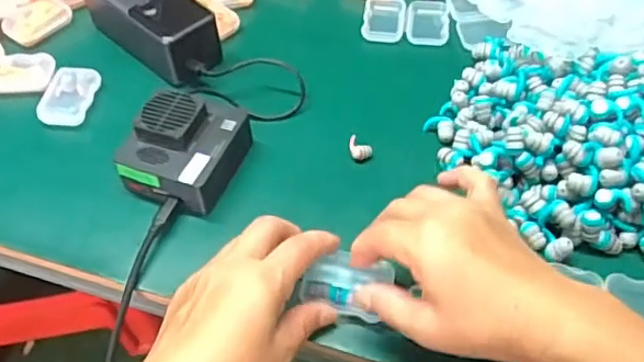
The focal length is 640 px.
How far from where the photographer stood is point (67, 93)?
1.706ft

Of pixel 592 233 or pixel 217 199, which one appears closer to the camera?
pixel 592 233

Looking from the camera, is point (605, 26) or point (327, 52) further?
point (327, 52)

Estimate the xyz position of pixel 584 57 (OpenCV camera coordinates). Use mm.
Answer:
(197, -93, 476)

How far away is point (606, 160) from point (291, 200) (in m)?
0.224

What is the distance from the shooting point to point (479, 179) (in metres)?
0.373

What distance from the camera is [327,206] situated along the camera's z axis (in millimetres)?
497

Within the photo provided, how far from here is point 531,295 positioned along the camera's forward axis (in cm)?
30.2

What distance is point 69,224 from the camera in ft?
1.507

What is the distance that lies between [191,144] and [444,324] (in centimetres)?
22.7

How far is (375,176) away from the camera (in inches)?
20.09

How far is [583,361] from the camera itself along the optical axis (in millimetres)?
285

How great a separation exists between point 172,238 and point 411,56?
0.262m

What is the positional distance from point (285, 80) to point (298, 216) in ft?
0.374

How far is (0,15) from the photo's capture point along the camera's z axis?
1.875ft

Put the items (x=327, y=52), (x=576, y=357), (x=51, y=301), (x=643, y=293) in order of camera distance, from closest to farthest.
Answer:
(x=576, y=357) < (x=643, y=293) < (x=327, y=52) < (x=51, y=301)

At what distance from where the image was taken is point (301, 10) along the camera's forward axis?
0.604 metres

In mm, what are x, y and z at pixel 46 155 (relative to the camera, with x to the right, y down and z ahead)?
(-214, -20, 503)

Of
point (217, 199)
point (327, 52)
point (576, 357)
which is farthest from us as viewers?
point (327, 52)

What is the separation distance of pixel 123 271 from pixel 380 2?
339 millimetres

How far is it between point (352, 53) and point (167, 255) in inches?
9.66

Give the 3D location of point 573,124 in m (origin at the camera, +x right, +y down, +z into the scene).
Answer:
(0.172, -0.039, 0.434)

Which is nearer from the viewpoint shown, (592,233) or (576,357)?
(576,357)
